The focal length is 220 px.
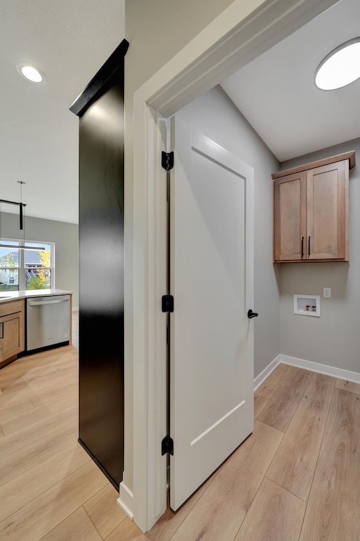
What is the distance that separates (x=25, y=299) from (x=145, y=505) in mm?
3166

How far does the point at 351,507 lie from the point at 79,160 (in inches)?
106

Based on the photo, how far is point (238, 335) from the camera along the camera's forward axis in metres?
1.54

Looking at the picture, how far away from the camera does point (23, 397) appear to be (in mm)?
2247

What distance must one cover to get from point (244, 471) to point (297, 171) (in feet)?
9.27

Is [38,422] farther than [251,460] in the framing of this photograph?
Yes

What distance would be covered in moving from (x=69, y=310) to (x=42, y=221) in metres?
3.88

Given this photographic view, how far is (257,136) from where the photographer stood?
7.52ft

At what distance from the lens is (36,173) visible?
337 cm

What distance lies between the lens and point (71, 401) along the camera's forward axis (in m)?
2.18

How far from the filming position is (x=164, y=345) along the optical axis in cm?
110

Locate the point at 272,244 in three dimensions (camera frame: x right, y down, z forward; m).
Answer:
(1.14, -0.31, 2.64)

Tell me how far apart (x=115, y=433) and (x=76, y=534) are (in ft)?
1.33

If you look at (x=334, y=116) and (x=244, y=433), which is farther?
(x=334, y=116)

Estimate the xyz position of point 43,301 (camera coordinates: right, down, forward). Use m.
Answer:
(-2.10, 0.48, 3.43)

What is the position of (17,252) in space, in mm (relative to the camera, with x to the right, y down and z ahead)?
(-4330, -484, 5948)

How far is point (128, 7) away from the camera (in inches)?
45.4

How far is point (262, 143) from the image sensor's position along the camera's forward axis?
2.41 metres

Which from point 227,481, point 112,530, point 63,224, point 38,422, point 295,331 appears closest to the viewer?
point 112,530

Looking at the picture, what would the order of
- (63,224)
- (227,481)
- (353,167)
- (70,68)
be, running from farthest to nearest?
(63,224)
(353,167)
(70,68)
(227,481)

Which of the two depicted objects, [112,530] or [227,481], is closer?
[112,530]

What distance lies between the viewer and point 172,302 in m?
1.10

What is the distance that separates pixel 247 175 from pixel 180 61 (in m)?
0.91
